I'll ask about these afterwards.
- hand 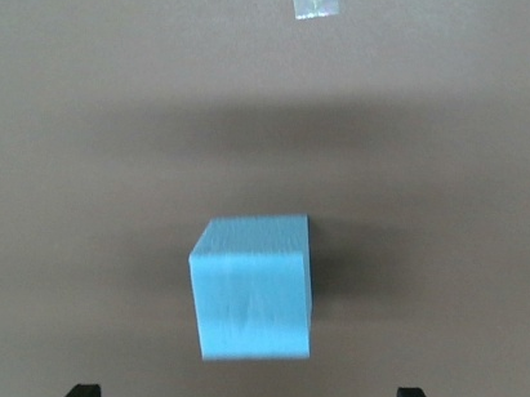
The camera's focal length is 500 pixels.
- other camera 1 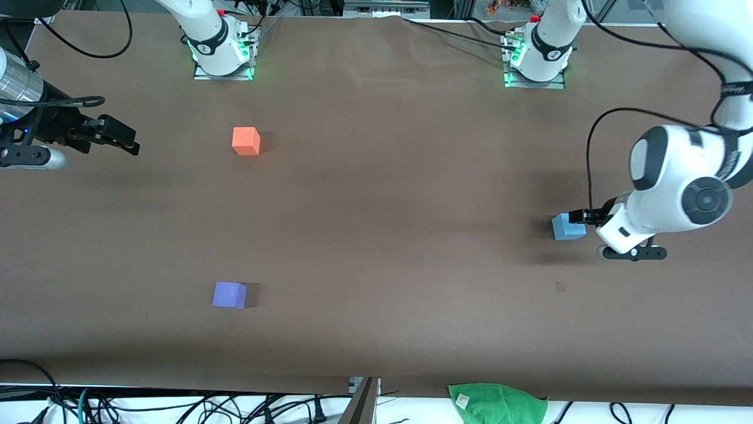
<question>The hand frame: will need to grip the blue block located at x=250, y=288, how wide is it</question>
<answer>63 mm</answer>
